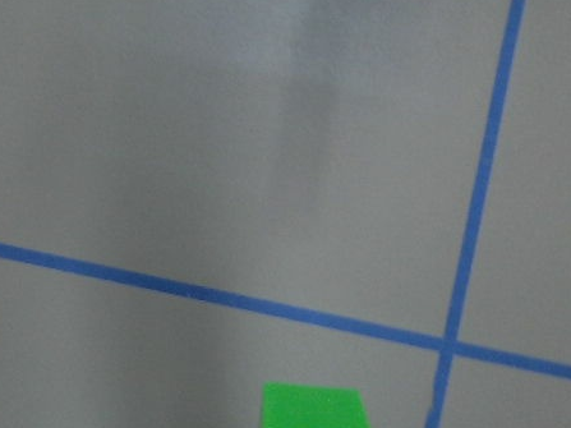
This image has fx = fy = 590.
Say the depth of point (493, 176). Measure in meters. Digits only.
0.421
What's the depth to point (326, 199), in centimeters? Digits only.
41.6
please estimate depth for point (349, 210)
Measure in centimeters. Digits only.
41.7
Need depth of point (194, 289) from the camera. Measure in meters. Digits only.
0.412
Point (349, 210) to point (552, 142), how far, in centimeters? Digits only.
15.2
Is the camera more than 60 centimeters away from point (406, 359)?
Nope.
